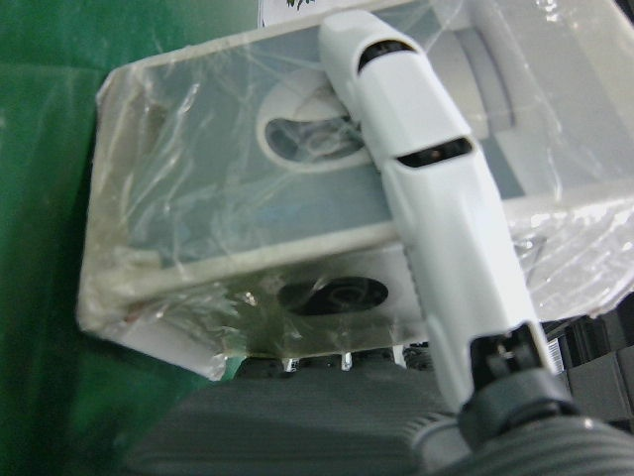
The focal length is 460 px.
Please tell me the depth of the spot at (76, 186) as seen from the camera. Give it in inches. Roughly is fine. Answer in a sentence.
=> Seen from the camera, the spot at (76, 186) lies at a depth of 6 in.
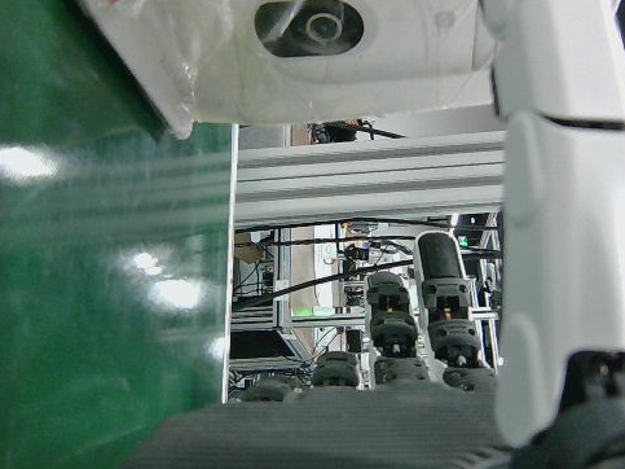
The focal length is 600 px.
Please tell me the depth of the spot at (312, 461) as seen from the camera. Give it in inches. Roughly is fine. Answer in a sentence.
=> Seen from the camera, the spot at (312, 461) lies at a depth of 3 in.
